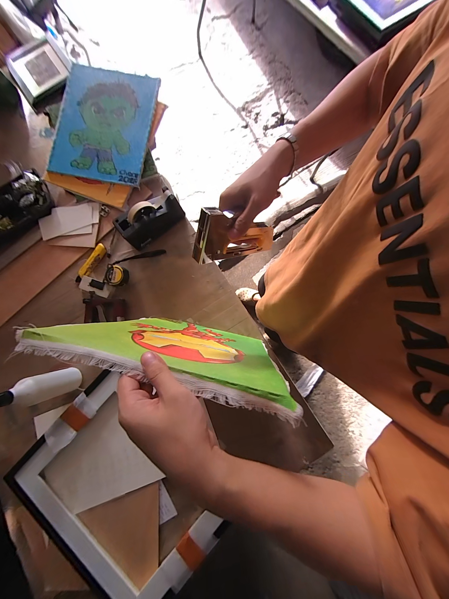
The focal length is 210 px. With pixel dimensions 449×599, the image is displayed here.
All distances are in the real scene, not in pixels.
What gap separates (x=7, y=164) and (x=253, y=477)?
3.986ft

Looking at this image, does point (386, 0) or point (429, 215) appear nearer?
point (429, 215)

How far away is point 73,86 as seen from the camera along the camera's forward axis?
701mm

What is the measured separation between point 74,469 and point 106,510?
0.148m

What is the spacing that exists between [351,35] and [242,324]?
1246 millimetres

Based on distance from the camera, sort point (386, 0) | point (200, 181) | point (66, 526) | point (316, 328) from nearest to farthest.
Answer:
point (316, 328) → point (66, 526) → point (386, 0) → point (200, 181)

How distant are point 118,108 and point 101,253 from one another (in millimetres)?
509

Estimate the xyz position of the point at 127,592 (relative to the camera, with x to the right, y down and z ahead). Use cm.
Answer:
(-24.2, 73.3, 51.6)

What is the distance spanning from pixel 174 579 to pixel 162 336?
25.57 inches

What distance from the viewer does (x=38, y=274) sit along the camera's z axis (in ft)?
2.254

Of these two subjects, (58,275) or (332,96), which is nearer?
(332,96)

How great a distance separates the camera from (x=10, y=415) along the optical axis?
65.2 centimetres

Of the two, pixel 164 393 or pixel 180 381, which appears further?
pixel 180 381

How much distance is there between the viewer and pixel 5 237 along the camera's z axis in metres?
0.699

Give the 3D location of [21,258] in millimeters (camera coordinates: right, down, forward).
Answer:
(-687, -140, 698)

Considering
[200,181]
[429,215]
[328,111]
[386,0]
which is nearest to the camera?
[429,215]

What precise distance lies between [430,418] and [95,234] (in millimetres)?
878

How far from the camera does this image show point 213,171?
1.593 metres

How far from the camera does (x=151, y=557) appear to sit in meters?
0.547

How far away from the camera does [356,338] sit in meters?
0.291

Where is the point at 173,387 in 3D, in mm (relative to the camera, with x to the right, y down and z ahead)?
(-49, 85, 198)

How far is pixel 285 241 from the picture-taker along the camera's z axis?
1471 mm

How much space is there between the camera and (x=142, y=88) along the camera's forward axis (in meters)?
0.715
